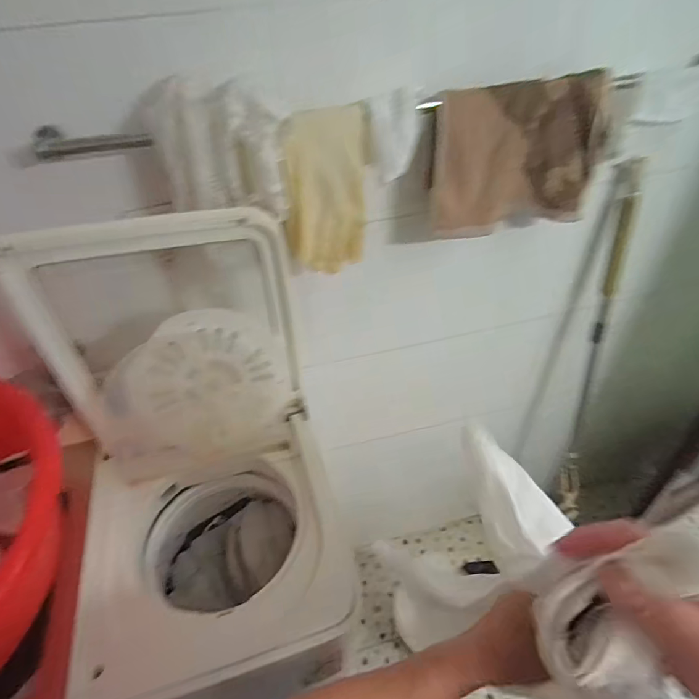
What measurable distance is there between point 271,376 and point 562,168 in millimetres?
581

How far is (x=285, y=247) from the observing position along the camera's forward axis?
588 mm

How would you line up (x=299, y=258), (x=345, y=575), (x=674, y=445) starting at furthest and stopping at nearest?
(x=674, y=445) → (x=299, y=258) → (x=345, y=575)

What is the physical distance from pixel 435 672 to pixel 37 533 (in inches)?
17.15

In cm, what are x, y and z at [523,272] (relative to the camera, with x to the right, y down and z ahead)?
(39.5, -17.4, 100.9)

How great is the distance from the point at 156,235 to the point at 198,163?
106 mm

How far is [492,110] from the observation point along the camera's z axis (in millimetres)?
615

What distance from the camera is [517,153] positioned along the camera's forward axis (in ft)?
2.162

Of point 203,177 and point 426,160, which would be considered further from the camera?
point 426,160

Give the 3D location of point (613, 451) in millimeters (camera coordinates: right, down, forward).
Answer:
(937, 367, 1567)

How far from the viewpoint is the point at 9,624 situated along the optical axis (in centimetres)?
39.9

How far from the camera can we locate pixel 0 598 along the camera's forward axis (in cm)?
38.3

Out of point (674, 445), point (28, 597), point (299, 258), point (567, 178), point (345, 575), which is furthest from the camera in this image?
point (674, 445)

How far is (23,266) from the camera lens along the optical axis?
0.484 meters

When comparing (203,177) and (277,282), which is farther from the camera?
(277,282)

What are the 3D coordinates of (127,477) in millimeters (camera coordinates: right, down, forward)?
(-370, 213, 663)

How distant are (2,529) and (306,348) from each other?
1.742ft

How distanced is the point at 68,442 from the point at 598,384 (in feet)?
3.786

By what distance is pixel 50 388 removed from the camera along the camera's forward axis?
0.679 m

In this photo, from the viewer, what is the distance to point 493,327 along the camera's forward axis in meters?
1.091

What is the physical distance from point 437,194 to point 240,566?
0.697 metres

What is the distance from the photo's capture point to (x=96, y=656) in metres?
0.501

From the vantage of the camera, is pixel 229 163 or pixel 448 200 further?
pixel 448 200
